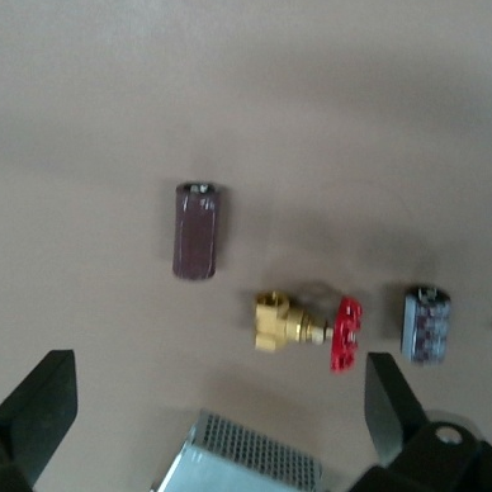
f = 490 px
I'm wondering whether the small dark striped capacitor @ [426, 321] is less wide than 7 centimeters. yes
Can you estimate how far the small dark striped capacitor @ [426, 321] is from the dark maroon electrolytic capacitor @ [198, 199]? Report lengths in cm. Reply in plain English. The dark maroon electrolytic capacitor @ [198, 199] and the small dark striped capacitor @ [426, 321] sit about 17.0 centimeters from each other.
Quick question, how long is the small dark striped capacitor @ [426, 321]? Report lengths in cm. Reply in plain English. The estimate for the length of the small dark striped capacitor @ [426, 321] is 5.2 centimeters.
What's the depth to the dark maroon electrolytic capacitor @ [198, 199]? Report lengths in cm. Reply in plain English. In camera coordinates, the dark maroon electrolytic capacitor @ [198, 199] has a depth of 31.0 centimeters.
Give me the width of the dark maroon electrolytic capacitor @ [198, 199], please. Report lengths in cm. Reply in plain English. The real-world width of the dark maroon electrolytic capacitor @ [198, 199] is close to 2.6 centimeters.
